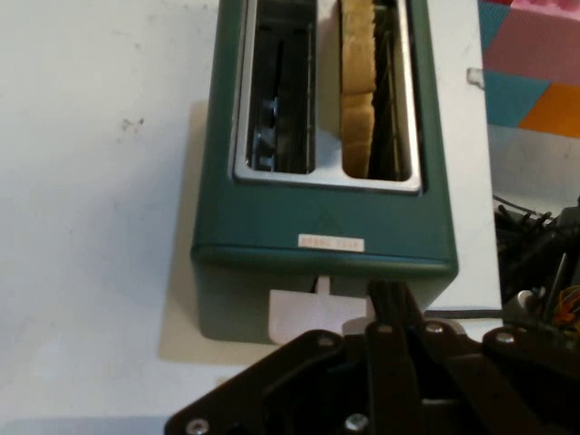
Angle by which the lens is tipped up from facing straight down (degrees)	28
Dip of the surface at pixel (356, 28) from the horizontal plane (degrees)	14
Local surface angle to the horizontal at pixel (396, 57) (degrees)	73
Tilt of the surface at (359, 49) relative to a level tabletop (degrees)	32
